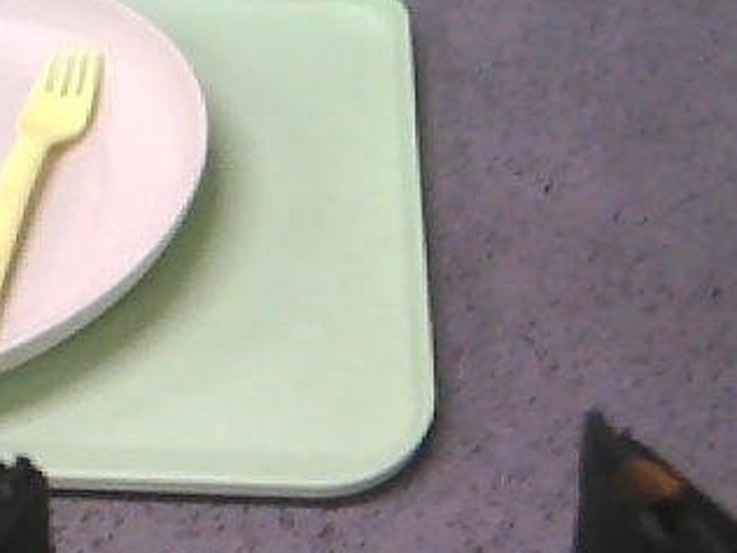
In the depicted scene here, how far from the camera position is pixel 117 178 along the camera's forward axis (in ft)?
1.35

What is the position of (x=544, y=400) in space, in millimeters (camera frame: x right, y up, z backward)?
(53, -37, -354)

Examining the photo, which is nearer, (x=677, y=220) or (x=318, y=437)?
(x=318, y=437)

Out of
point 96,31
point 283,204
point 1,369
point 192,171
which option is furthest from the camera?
point 96,31

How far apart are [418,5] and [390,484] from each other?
0.25 meters

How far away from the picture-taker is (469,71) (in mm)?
468

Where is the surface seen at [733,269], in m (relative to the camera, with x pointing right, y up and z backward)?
(0.122, 0.003, -0.398)

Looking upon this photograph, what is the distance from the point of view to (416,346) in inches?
14.10

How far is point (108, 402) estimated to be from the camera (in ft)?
1.12

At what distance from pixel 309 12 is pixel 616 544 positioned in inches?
16.23

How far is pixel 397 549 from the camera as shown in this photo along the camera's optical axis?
1.038 ft

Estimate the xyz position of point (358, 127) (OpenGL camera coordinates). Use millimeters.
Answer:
(-4, 57, -437)

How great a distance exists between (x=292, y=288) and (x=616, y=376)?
0.10 metres

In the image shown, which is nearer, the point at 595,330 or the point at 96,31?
the point at 595,330

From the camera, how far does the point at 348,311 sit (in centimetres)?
37.2

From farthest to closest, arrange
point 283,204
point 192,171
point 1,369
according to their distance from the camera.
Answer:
1. point 283,204
2. point 192,171
3. point 1,369

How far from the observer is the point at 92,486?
31.8cm

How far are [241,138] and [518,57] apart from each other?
4.96 inches

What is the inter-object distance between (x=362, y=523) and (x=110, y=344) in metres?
0.10

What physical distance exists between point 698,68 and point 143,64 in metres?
0.22

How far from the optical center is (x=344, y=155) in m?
0.43

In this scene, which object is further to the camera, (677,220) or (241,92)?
(241,92)

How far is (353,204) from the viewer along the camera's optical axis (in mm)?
408
